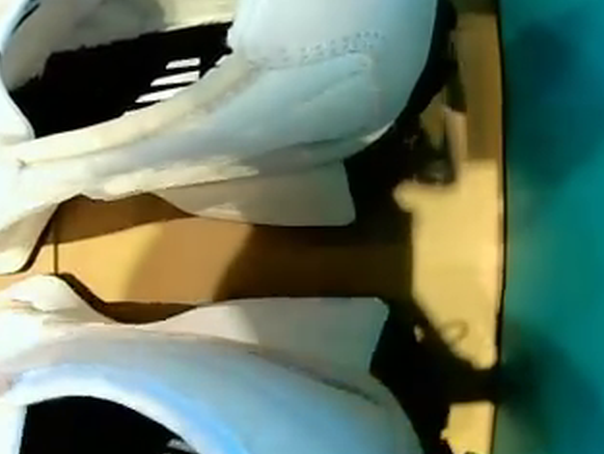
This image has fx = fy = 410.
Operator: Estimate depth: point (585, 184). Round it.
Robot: 9 cm.
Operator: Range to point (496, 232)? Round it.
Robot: 15 cm.
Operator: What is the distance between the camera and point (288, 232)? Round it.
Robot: 16 cm.
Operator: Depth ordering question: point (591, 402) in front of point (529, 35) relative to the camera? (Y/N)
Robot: Y.
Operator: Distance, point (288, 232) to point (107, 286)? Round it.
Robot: 9 cm.
